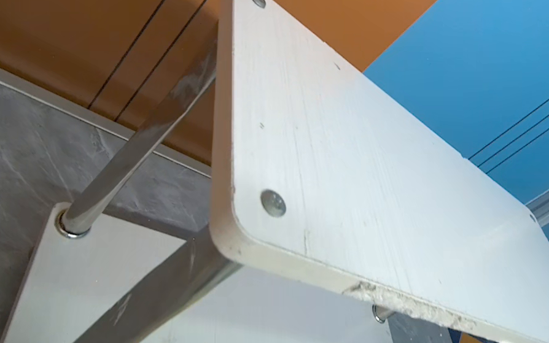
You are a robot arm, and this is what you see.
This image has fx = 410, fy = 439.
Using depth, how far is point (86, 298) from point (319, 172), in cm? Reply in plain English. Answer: About 28.9 centimeters apart.
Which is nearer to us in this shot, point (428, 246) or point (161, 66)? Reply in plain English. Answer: point (428, 246)
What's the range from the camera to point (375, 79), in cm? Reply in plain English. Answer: Around 62.9 centimeters.
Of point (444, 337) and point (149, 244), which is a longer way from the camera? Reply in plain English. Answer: It's point (444, 337).
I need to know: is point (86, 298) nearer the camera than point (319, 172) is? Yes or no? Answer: no
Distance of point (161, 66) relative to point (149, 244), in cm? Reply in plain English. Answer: It's about 24.1 centimeters.
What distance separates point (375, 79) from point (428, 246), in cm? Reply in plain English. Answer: My estimate is 42.2 centimeters.
